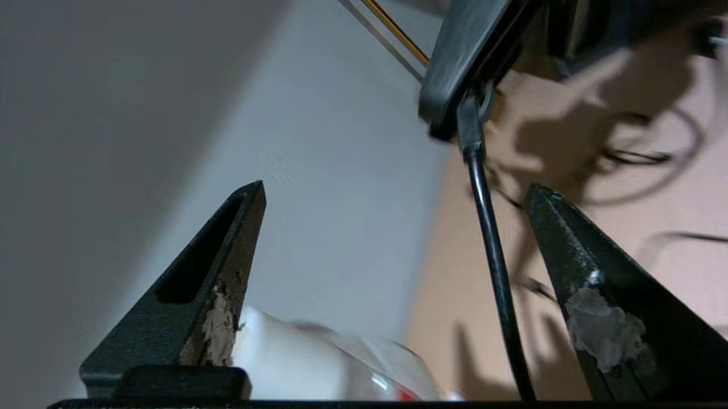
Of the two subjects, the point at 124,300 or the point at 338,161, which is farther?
the point at 338,161

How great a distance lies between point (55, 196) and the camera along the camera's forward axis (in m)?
0.302

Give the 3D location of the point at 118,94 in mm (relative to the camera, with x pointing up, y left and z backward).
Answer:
(107, 228, -337)

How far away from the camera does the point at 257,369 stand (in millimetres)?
318

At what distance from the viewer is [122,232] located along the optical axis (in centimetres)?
33.1

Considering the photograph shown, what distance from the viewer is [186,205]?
0.369 metres

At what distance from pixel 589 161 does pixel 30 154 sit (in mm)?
593

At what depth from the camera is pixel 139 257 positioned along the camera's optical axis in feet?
1.109

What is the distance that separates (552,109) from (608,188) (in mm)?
175

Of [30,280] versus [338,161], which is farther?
[338,161]

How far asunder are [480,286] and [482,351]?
85mm

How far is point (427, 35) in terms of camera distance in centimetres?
67.2

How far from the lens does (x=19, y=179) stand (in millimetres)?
288

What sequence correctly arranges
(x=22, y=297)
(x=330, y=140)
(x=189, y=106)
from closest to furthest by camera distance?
(x=22, y=297) < (x=189, y=106) < (x=330, y=140)

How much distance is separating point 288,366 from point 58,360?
0.185 metres

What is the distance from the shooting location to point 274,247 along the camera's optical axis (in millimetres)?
430

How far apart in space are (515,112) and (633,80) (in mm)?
166

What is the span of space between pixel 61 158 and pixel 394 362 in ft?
1.302

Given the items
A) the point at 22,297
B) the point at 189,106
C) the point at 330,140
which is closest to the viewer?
the point at 22,297

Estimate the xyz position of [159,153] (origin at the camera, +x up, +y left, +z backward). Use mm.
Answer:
(55, 200, -356)

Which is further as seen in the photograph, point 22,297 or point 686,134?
point 686,134

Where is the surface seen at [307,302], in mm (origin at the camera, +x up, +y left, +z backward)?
(-117, 69, -455)

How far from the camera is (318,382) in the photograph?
351 millimetres
